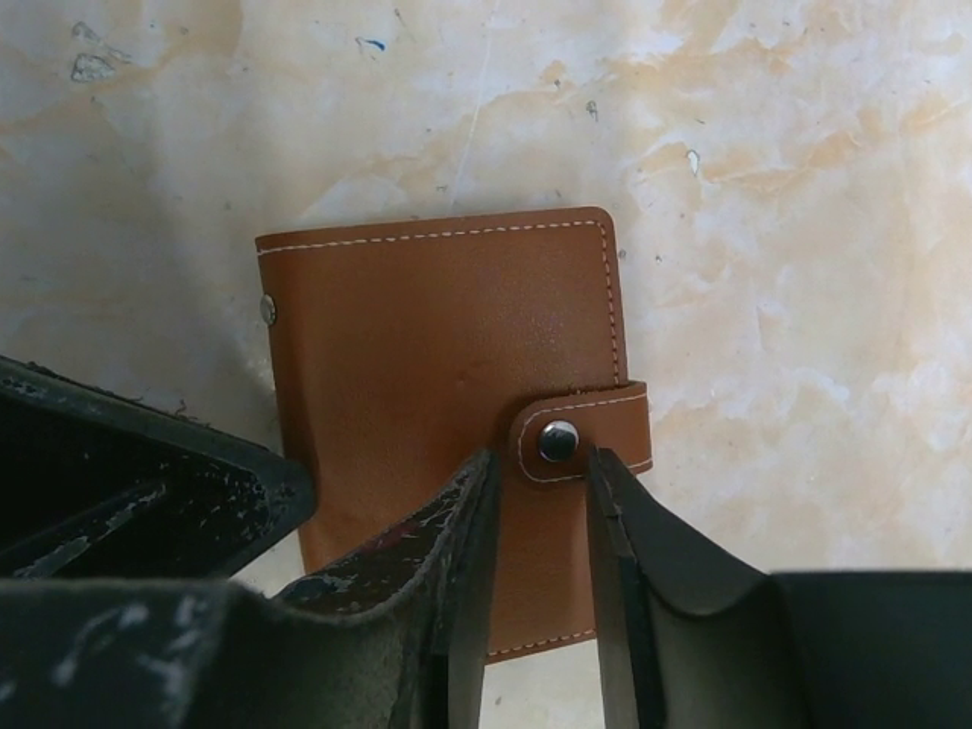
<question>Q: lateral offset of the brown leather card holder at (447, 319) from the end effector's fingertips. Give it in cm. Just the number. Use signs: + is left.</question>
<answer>2.2</answer>
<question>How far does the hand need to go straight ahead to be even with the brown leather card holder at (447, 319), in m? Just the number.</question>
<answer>0.022</answer>
